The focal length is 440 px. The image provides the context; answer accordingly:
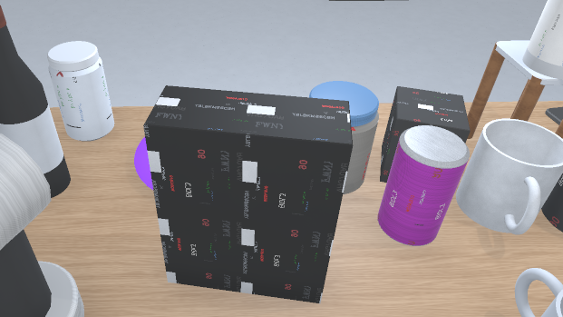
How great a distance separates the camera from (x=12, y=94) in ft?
1.384

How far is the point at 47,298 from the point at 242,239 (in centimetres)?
17.6

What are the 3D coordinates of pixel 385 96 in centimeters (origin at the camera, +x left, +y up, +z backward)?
(-49.8, 30.0, -213.8)

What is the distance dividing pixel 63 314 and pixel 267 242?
0.188m

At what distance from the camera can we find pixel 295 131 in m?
0.321

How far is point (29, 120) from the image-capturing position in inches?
17.53

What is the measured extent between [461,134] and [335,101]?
22.5cm

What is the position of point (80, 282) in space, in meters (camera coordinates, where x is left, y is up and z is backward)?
(0.205, -0.125, -0.434)

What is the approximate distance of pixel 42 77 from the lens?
2094 millimetres

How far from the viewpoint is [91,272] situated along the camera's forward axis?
1.457 feet

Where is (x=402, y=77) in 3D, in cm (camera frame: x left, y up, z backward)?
(-62.2, 41.9, -229.2)

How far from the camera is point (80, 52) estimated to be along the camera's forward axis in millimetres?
540

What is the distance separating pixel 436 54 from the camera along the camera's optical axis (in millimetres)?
2522

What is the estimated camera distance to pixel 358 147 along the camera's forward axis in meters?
0.507

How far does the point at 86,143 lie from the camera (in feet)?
1.972

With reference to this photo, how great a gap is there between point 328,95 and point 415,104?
11.3 centimetres
